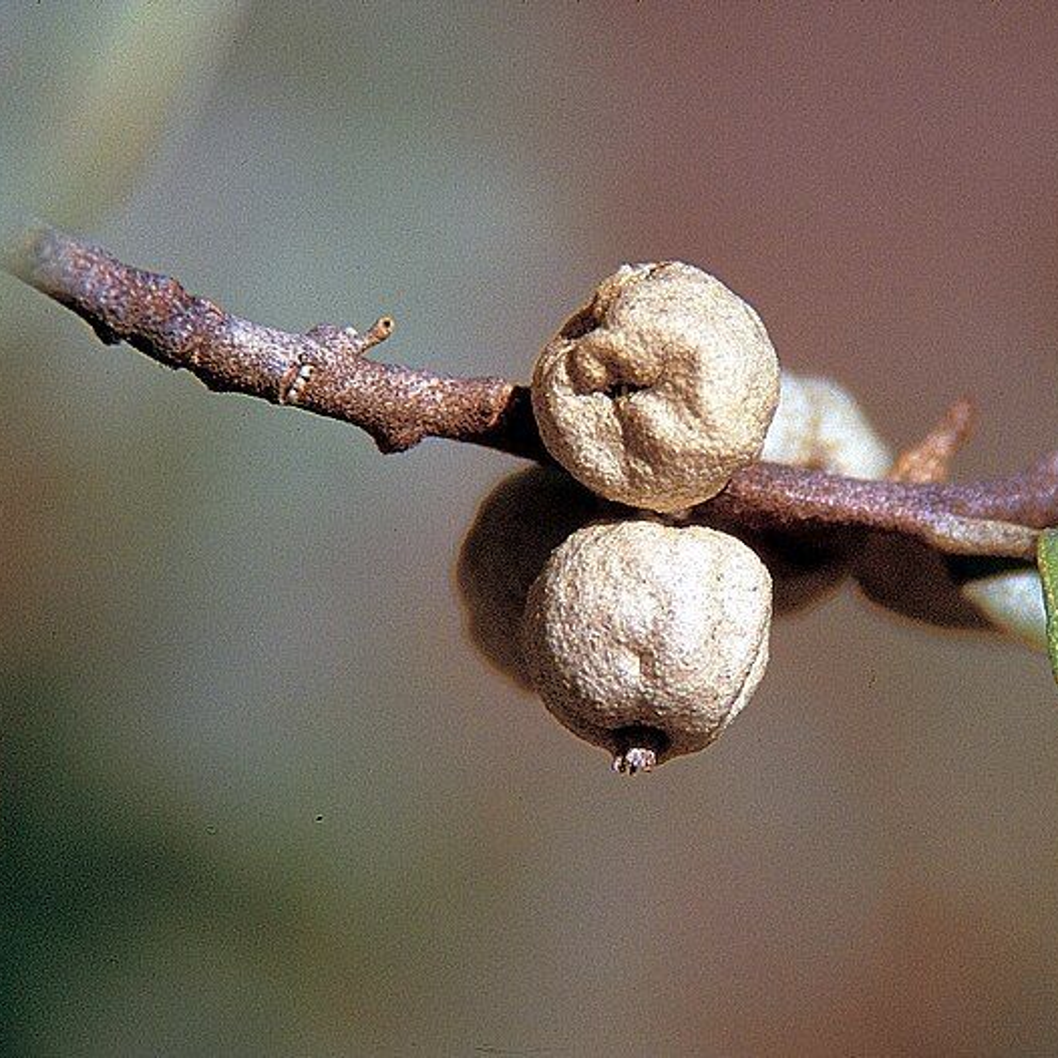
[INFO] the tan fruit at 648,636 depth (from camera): 3.9 inches
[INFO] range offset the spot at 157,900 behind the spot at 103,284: 2.5 inches
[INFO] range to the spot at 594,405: 4.0 inches
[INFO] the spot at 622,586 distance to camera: 3.9 inches
